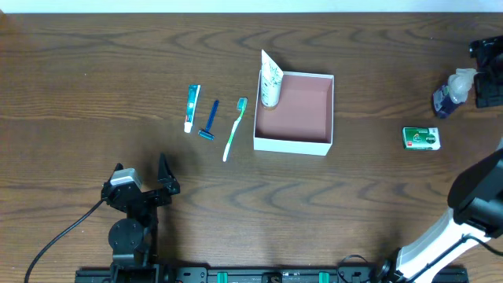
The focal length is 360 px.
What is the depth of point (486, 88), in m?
0.717
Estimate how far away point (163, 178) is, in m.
0.691
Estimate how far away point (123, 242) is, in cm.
58.5
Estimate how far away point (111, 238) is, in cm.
58.7
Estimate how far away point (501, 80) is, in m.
0.666
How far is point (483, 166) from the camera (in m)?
0.487
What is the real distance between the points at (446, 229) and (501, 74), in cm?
30.8
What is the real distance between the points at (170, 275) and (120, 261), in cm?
17.9
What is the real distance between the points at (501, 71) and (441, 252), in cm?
33.9
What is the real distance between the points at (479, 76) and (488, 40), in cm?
8.1
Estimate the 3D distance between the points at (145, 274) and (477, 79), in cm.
74.7
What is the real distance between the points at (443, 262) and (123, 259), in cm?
52.9
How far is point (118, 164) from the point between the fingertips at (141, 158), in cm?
4.8
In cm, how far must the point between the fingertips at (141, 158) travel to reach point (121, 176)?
5.6
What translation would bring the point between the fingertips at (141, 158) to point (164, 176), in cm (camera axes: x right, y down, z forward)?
6.5, 3.2, -6.2
